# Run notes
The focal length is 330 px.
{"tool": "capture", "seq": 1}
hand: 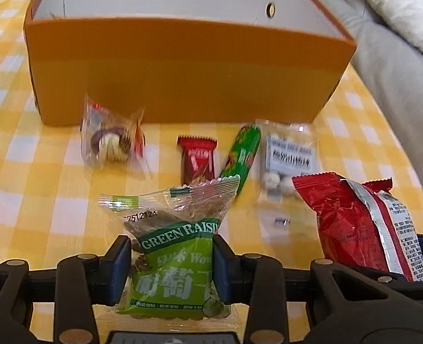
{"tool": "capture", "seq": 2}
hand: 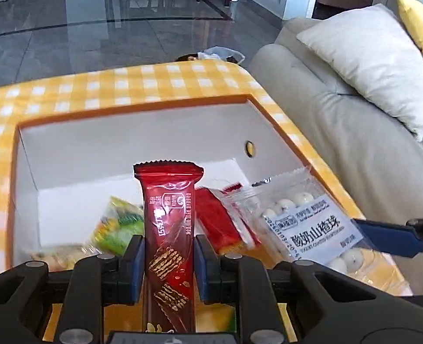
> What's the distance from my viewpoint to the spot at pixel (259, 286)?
The camera is 8.6 centimeters from the spot at pixel (259, 286).
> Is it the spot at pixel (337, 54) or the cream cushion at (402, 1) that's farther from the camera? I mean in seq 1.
The cream cushion at (402, 1) lies farther out.
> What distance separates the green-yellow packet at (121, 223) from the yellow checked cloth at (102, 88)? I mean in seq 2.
About 34.9 centimeters apart.
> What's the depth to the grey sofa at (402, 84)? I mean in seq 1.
Roughly 55.4 centimeters from the viewpoint.
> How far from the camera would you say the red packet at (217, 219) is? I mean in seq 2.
Roughly 35.7 centimeters.
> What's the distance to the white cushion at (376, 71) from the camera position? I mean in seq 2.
Around 65.4 centimeters.
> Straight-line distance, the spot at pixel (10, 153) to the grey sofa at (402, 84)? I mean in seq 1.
About 65.9 centimeters, straight-line.
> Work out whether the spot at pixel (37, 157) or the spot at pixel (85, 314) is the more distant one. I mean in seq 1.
It's the spot at pixel (37, 157).
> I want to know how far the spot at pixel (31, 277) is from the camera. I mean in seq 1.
8.7 centimeters or so.
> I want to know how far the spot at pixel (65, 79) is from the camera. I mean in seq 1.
Maybe 23.5 centimeters.
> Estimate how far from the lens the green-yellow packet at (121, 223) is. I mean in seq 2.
It's 32.1 centimeters away.
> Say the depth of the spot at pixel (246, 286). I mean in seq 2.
Roughly 8.6 centimeters.
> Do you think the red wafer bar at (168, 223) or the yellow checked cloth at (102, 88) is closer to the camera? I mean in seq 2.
I'd say the red wafer bar.
